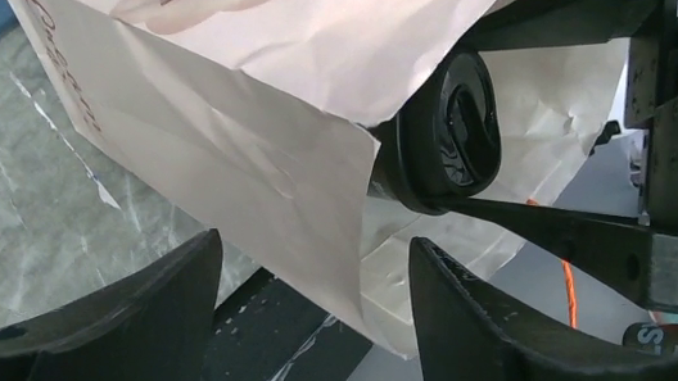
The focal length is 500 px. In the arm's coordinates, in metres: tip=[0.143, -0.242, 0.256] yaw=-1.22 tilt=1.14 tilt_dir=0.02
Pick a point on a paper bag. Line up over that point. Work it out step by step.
Paper bag: pixel (225, 40)
Where the gripper would land: (122, 251)
Offset right in the picture ≈ -0.024 m, after correcting for the viewing angle (in raw pixels, the point is right of the landing spot)
Offset up in the picture ≈ 0.062 m
Picture right, in the arm's axes = (cos(yaw), sin(yaw)) = (cos(-1.22), sin(-1.22)) = (0.344, -0.939)
Picture up, in the arm's axes = (-sin(yaw), cos(yaw)) = (0.939, 0.344)
Move = offset right × picture right + offset up × picture up = -0.024 × (0.344, -0.939) + 0.062 × (0.939, 0.344) = (0.050, 0.044) m
Goal = tip + move = (0.143, -0.242) + (0.050, 0.044) = (0.193, -0.198) m
Distance to move = √(0.050² + 0.044²) = 0.067 m
Lined up already (within 0.02 m)? 0.067 ≥ 0.02, so no
